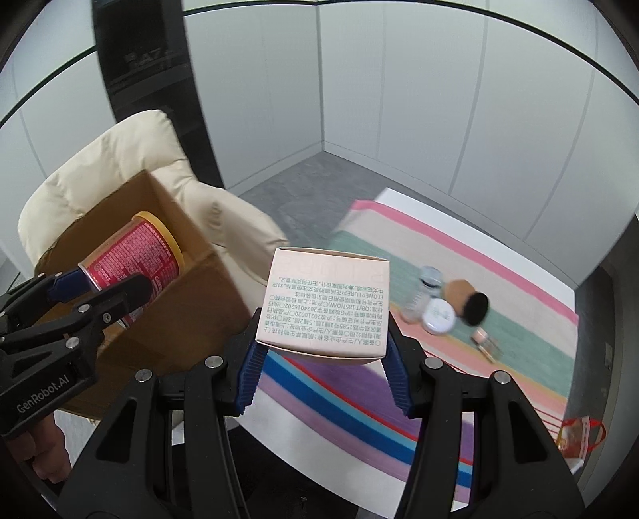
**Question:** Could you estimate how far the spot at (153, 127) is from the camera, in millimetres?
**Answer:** ~438 millimetres

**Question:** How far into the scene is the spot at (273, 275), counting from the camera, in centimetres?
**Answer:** ~10.1 centimetres

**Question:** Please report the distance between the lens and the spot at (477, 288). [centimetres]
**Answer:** ~36.8 centimetres

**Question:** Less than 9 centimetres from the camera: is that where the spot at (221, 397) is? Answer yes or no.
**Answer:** yes

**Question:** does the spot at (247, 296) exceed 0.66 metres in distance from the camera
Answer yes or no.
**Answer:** no

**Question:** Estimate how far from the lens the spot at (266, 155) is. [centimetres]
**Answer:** ~130.2 centimetres

